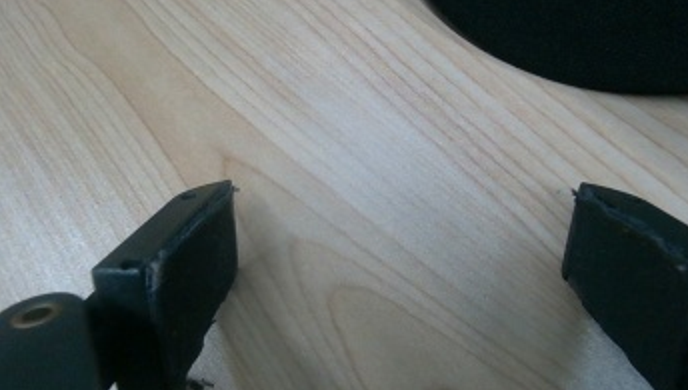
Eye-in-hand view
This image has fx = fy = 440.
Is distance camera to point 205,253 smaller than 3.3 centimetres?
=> no
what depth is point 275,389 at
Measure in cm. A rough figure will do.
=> 9
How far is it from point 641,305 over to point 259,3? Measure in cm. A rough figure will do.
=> 14
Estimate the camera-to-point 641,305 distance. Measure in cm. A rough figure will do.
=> 7
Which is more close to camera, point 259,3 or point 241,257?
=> point 241,257
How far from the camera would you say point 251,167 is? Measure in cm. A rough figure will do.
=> 12
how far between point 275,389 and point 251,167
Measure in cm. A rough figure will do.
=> 6
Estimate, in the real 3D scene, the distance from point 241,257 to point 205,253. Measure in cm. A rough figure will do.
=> 3
